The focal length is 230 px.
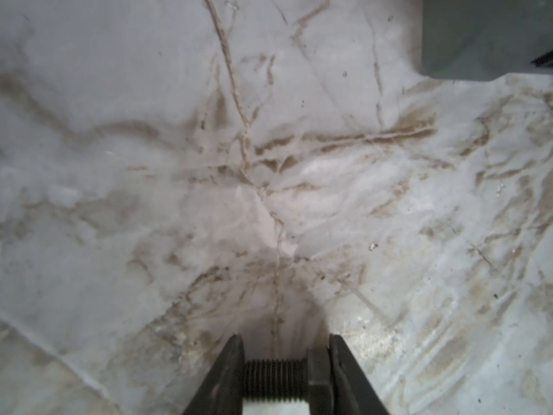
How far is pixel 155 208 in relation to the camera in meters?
0.094

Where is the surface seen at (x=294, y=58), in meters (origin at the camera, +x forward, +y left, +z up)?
(0.095, -0.007, 0.056)

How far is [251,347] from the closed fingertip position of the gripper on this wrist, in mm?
16

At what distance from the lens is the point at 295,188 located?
3.79 inches

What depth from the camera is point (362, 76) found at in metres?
0.097

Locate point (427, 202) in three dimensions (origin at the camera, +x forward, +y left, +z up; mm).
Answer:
(99, -66, 2)

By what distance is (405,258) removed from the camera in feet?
0.324

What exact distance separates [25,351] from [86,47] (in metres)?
0.110

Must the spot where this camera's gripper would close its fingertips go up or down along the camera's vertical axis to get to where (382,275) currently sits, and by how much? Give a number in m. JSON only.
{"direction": "up", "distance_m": 0.026}

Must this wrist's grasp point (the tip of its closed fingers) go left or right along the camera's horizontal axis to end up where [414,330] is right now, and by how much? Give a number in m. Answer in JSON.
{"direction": "right", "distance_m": 0.057}

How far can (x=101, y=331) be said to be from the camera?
94mm

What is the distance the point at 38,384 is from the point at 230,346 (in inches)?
3.07

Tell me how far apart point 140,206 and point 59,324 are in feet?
0.171

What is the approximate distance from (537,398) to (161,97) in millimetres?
213

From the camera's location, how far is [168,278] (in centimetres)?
9.5

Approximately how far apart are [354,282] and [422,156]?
5.9 centimetres

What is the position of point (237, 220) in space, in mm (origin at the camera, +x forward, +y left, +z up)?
(95, 16, -5)

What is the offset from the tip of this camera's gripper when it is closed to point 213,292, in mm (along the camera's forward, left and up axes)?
(2, 31, 21)

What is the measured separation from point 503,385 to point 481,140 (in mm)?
109

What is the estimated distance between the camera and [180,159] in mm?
94

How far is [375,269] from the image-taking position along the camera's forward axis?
98mm

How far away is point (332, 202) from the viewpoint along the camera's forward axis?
0.097 metres
